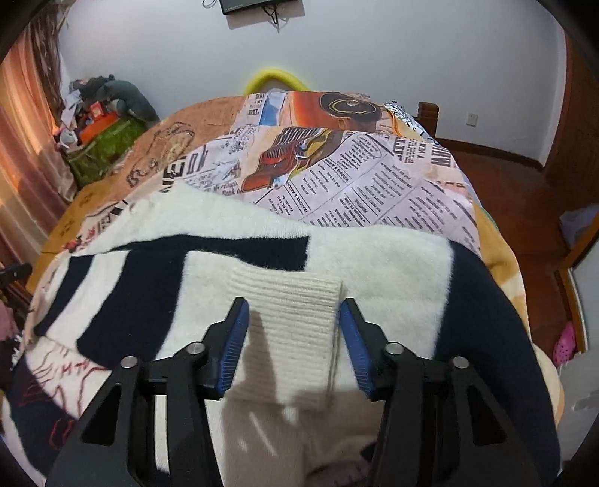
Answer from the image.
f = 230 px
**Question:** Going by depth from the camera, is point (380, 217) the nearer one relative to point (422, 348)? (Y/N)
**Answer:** N

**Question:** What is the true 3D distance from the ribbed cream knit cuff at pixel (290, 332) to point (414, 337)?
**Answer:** Somewhere around 6.6 cm.

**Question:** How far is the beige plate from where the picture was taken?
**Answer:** This image doesn't seem to have a beige plate in it.

